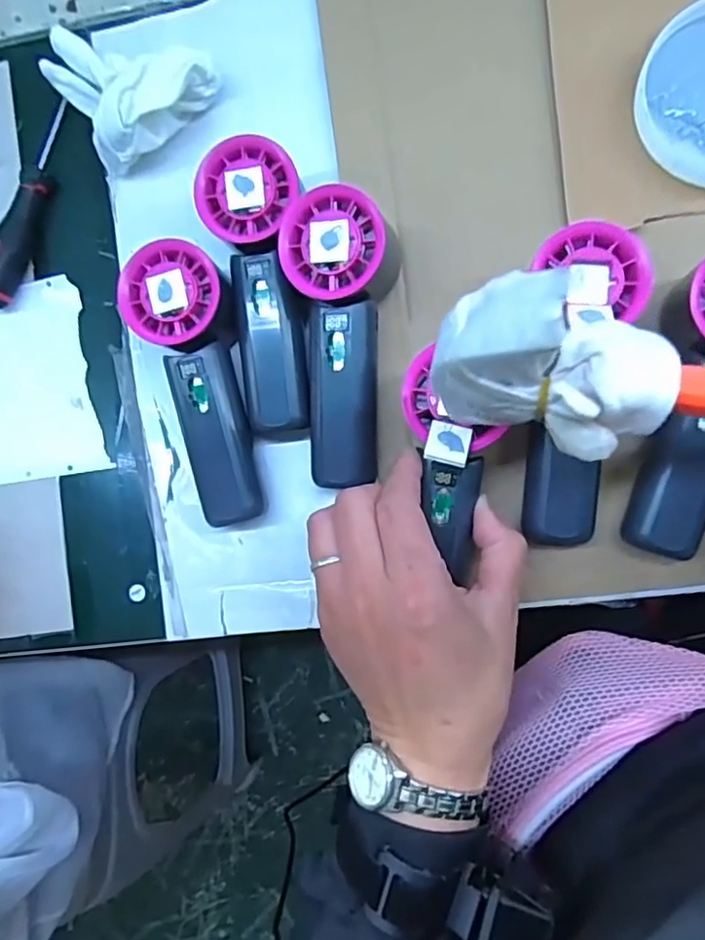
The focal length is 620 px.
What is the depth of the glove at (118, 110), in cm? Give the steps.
Edges: (52, 27), (141, 159)
Physical size: about 9.6 cm
Size in the image = sqrt((141 - 52)^2 + (159 - 27)^2) = 159 px
Depth = focal length * physical size / size in the image = 620 * 9.6 / 159 = 37.4 cm
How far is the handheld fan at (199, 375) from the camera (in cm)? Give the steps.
Edges: (150, 242), (263, 512)
Physical size: about 16.9 cm
Size in the image = sqrt((263 - 150)^2 + (512 - 242)^2) = 293 px
Depth = focal length * physical size / size in the image = 620 * 16.9 / 293 = 35.8 cm
